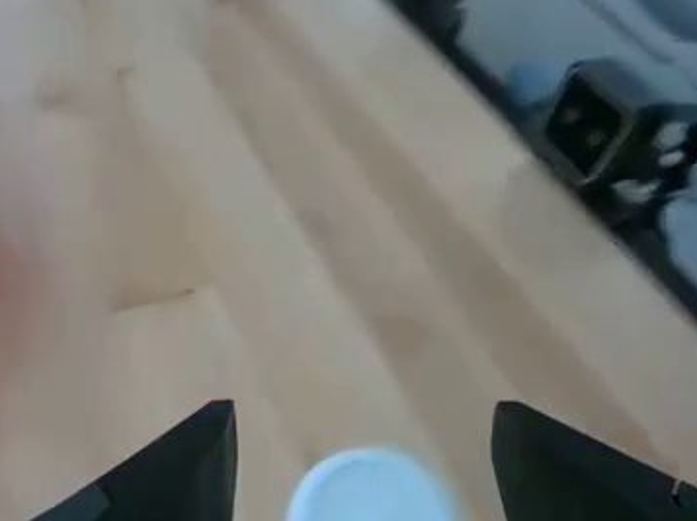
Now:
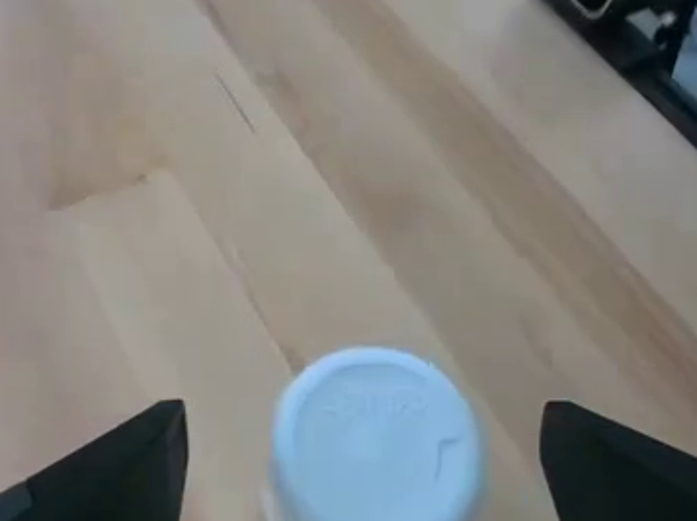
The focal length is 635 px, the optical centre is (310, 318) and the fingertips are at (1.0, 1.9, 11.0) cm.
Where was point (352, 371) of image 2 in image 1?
[359, 467]
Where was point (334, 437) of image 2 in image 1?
[339, 518]
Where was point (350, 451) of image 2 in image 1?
out of view
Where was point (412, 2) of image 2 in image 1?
[431, 161]
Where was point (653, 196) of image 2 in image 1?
[633, 339]
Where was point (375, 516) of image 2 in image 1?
out of view
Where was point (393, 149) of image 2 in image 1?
[407, 283]
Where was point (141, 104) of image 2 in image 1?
[196, 230]
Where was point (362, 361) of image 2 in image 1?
[368, 460]
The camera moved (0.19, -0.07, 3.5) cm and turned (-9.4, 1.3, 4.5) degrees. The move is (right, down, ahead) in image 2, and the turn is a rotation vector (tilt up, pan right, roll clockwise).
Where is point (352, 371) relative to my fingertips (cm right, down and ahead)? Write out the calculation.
Same point in image 1: (359, 467)
Lens distortion: small
Corrected for the turn = (359, 467) rotated by (9.4, -1.3, -4.5) degrees = (351, 357)
Parallax in y = 357 − 371 = -14 px
Pixels from centre = 357 − 318 = 39 px
Depth = (focal length × move down − pixels from centre × move ahead) / parallax = (635 × (-0.07) − 39 × 3.5) / (-14) = (-44.45 − 136.5) / (-14) = -180.95 / (-14) = 12.9 cm
Right of the camera = (x − centre x) × depth / focal length = (352 − 310) × 12.9 / 635 = 0.9 cm
Down from the camera = (y − centre y) × depth / focal length = (371 − 318) × 12.9 / 635 = 1.1 cm
From the fingertips = (right, down, depth) − fingertips = (0.9, 1.1, 12.9) − (1.0, 1.9, 11.0) = (-0.1, -0.8, 1.9) cm
Between the fingers? no
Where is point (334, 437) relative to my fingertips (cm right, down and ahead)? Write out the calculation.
Same point in image 1: (339, 518)
Lens distortion: small
Corrected for the turn = (339, 518) rotated by (9.4, -1.3, -4.5) degrees = (335, 406)
Parallax in y = 406 − 437 = -31 px
Pixels from centre = 406 − 318 = 88 px
Depth = (focal length × move down − pixels from centre × move ahead) / parallax = (635 × (-0.07) − 88 × 3.5) / (-31) = (-44.45 − 308) / (-31) = -352.45 / (-31) = 11.4 cm
Right of the camera = (x − centre x) × depth / focal length = (334 − 310) × 11.4 / 635 = 0.4 cm
Down from the camera = (y − centre y) × depth / focal length = (437 − 318) × 11.4 / 635 = 2.1 cm
From the fingertips = (right, down, depth) − fingertips = (0.4, 2.1, 11.4) − (1.0, 1.9, 11.0) = (-0.6, 0.2, 0.4) cm
Between the fingers? yes
